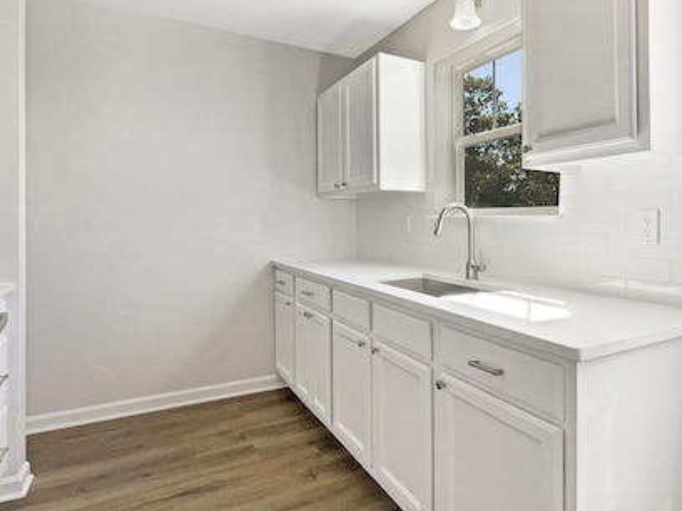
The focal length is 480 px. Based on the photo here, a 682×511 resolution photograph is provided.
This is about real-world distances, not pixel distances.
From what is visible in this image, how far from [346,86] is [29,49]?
1768mm

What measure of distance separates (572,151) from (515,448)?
0.92 metres

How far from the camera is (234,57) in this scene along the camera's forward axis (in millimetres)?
3398

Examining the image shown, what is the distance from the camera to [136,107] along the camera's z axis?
3.19 metres

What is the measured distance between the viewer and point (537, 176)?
2.15m

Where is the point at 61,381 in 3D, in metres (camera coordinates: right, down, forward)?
(-1.58, 0.73, 3.11)

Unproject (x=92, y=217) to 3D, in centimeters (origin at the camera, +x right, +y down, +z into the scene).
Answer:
(-144, -23, 314)

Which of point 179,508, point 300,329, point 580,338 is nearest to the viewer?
point 580,338

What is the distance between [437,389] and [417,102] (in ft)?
6.14

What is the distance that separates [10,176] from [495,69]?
2325mm

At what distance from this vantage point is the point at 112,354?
126 inches

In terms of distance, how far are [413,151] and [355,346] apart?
1.27 metres

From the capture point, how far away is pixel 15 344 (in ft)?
7.71

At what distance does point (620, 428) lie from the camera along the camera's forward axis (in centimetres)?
114

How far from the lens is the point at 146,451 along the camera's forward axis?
108 inches

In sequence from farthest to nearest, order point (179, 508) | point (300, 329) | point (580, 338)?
point (300, 329) > point (179, 508) > point (580, 338)

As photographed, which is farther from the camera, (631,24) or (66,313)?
(66,313)

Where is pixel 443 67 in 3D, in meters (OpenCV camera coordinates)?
(0.63, -1.12, 2.78)

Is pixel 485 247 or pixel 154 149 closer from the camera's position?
pixel 485 247

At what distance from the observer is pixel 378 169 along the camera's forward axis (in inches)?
110

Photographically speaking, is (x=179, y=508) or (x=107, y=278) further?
(x=107, y=278)

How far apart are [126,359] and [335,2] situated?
99.2 inches

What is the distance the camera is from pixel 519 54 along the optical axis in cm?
228
